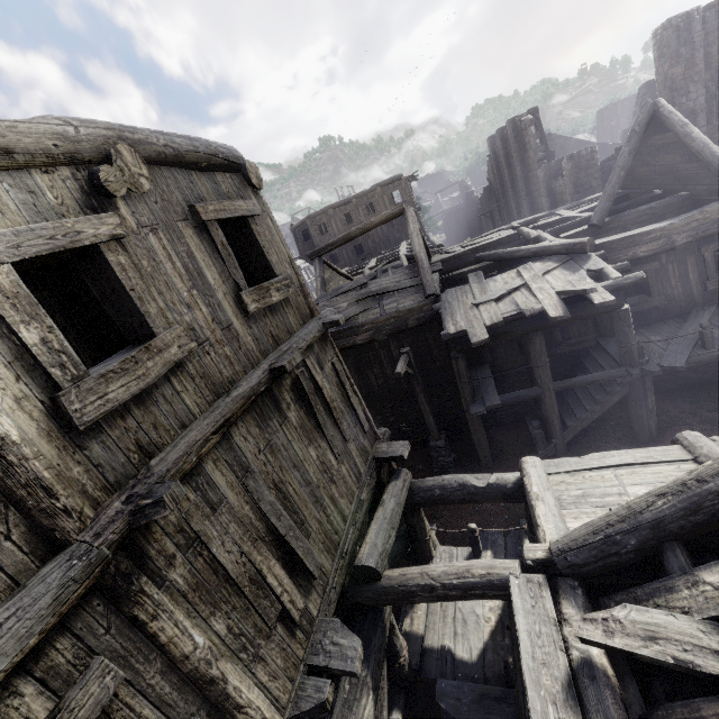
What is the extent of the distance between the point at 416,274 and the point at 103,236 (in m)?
11.8

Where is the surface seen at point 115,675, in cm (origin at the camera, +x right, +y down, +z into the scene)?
(-162, 210, 239)

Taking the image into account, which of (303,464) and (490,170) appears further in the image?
(490,170)

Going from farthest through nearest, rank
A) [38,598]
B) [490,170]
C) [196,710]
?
[490,170] > [196,710] > [38,598]

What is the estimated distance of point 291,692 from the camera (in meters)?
3.68

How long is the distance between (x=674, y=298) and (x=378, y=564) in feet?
41.7

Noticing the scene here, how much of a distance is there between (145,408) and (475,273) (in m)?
11.6

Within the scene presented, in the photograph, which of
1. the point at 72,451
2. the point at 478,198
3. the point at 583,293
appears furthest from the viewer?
the point at 478,198

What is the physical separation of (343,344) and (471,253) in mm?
8751

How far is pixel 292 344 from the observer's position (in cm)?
525

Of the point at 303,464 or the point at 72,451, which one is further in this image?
the point at 303,464

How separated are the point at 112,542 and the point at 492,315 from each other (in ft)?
32.4

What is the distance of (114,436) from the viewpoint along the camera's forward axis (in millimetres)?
2877

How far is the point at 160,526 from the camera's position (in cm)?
296

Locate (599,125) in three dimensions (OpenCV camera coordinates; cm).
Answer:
(3328, -3250, 4988)

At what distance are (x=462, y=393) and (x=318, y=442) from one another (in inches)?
288

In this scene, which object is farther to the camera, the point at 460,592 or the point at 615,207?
the point at 615,207

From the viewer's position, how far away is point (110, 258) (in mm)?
3174

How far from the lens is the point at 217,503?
11.5 ft

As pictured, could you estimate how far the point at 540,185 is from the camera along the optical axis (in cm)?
2486

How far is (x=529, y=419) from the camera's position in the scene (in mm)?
13406

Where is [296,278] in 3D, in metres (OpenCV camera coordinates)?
(-1.06, -1.36, 6.00)

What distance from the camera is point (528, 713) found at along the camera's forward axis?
3258mm
